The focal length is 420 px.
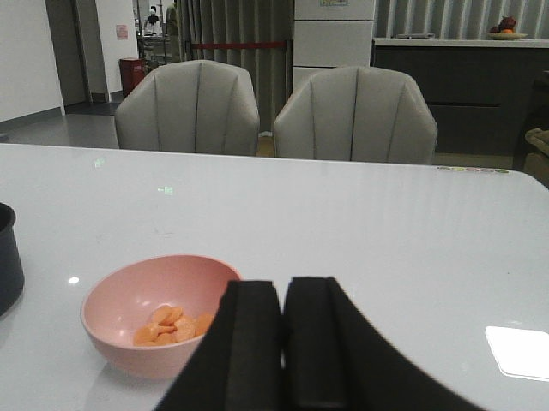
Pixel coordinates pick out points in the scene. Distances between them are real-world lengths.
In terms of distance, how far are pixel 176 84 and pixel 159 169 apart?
0.656m

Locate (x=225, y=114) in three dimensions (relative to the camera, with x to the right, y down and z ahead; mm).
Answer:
(-154, -266, 1382)

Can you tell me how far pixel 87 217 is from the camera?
0.643 m

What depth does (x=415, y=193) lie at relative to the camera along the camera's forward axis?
0.733 metres

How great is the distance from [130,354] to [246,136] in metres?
1.053

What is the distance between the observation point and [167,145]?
4.736 ft

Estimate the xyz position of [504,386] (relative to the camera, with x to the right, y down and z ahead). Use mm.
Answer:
(187, 154, 343)

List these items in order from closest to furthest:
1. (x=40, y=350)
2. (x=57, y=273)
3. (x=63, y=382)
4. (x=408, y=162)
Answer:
(x=63, y=382), (x=40, y=350), (x=57, y=273), (x=408, y=162)

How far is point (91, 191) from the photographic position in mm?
742

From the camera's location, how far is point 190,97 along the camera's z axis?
56.20 inches

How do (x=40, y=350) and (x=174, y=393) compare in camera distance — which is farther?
(x=40, y=350)

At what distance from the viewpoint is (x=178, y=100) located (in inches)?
55.99

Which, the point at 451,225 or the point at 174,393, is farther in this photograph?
the point at 451,225

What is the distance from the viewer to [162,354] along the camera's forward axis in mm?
299

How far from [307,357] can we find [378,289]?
40.2cm

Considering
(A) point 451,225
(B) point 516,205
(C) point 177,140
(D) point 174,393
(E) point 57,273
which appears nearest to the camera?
(D) point 174,393

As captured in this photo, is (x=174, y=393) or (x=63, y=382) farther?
(x=63, y=382)

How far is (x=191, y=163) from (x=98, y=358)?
0.562m

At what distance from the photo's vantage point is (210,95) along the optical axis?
55.26 inches

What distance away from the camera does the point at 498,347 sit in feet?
1.265

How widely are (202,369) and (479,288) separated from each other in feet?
1.536

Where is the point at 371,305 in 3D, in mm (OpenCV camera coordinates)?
(103, 115, 442)
